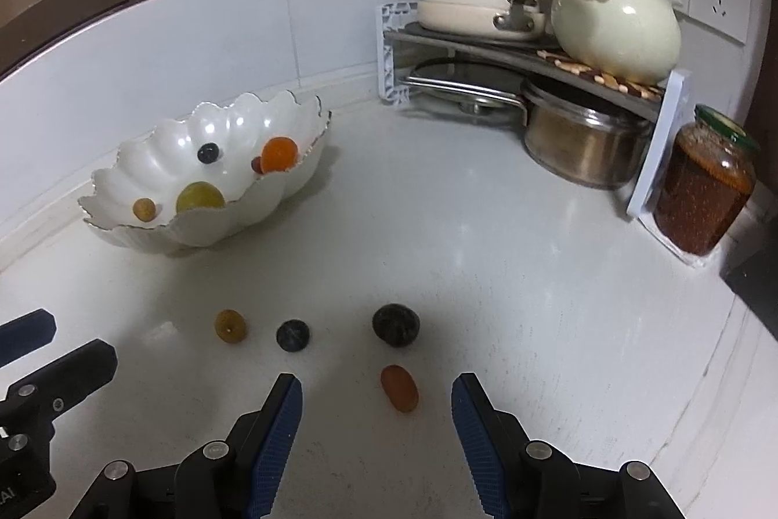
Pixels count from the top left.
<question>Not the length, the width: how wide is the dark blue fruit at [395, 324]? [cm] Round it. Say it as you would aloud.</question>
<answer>three centimetres</answer>
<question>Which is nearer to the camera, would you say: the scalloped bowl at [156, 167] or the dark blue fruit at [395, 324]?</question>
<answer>the dark blue fruit</answer>
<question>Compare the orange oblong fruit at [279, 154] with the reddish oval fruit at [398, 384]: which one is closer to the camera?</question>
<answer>the reddish oval fruit</answer>
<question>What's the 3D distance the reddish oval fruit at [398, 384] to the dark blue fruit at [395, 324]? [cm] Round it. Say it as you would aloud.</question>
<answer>four centimetres</answer>
